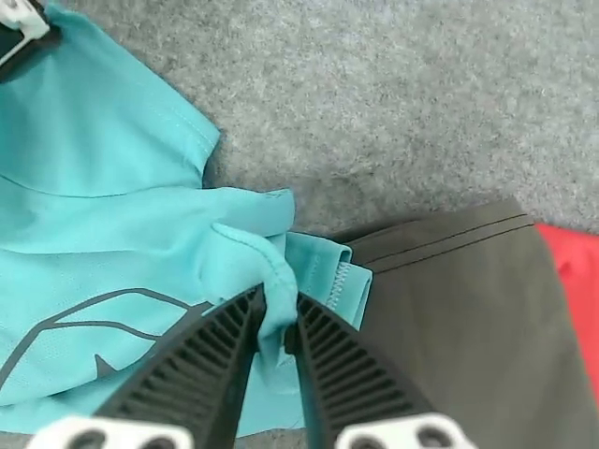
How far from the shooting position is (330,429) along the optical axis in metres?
0.081

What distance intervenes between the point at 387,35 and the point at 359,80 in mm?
34

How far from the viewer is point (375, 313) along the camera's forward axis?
8.92 inches

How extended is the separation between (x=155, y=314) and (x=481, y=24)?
25.7 centimetres

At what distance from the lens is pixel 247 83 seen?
23.9cm

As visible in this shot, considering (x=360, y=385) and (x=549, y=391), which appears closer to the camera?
(x=360, y=385)

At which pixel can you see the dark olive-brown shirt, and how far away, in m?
[449,319], 0.234 m

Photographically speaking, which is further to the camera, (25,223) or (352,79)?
(352,79)

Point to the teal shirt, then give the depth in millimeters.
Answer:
(104, 187), 206 millimeters

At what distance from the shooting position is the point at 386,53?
25.6 centimetres

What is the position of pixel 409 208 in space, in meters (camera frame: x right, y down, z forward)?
(0.062, -0.010, 0.258)

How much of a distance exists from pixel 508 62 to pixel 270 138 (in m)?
0.163

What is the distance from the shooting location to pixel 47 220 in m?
0.198

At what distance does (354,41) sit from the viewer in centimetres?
25.2

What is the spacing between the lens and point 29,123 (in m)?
0.201

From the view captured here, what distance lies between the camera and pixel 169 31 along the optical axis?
231 mm

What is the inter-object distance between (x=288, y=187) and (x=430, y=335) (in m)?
0.114

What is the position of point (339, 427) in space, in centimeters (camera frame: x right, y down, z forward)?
(0.6, 3.9, 8.1)

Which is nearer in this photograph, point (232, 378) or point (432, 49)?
point (232, 378)
